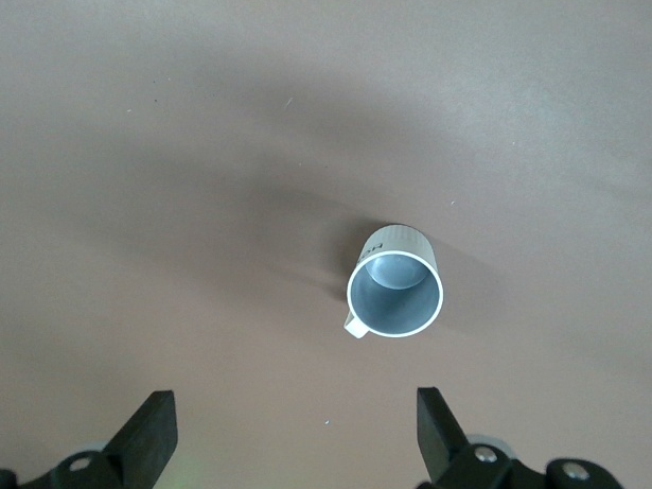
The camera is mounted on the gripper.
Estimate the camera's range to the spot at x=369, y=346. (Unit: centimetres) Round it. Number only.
49
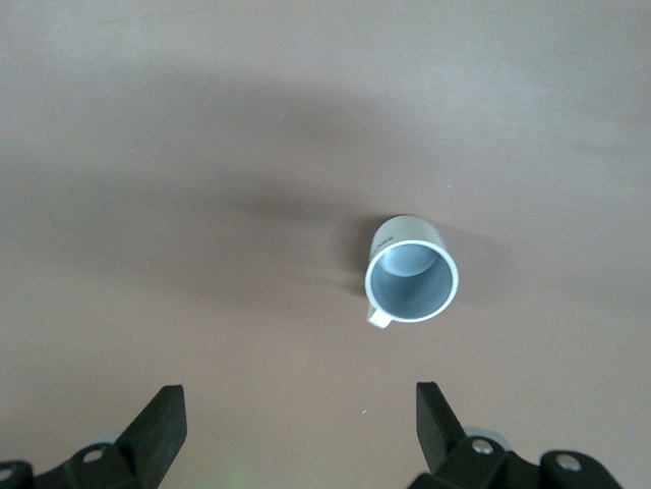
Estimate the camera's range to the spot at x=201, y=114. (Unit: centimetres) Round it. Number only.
43
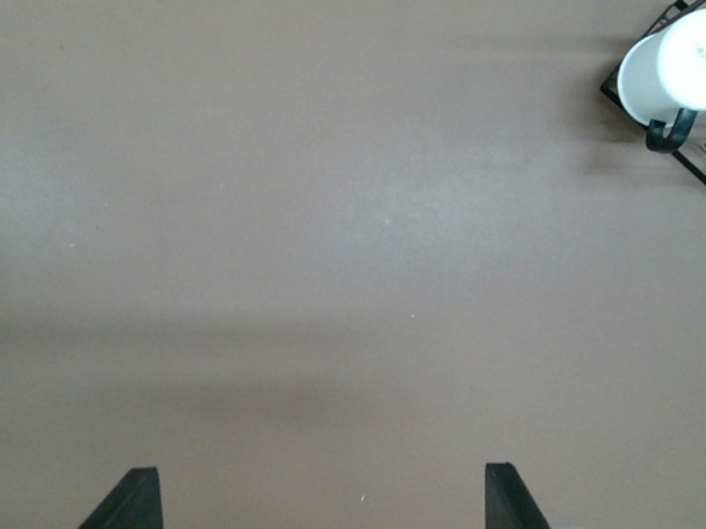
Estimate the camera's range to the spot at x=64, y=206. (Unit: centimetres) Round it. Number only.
64
